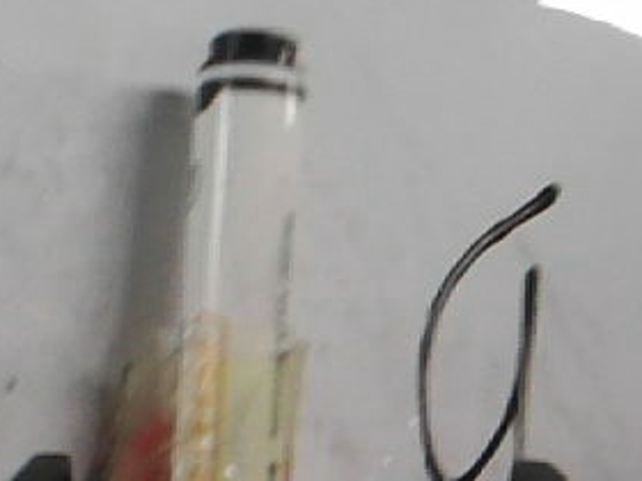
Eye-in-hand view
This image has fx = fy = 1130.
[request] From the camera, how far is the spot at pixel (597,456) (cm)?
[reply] Close to 22.4cm.
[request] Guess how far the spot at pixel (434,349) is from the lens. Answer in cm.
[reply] It's 19.8cm away.
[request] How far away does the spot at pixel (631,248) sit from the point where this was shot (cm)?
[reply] It's about 23.3cm away.
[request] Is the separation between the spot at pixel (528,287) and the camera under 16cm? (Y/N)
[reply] N
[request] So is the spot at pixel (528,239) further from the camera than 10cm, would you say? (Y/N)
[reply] Y
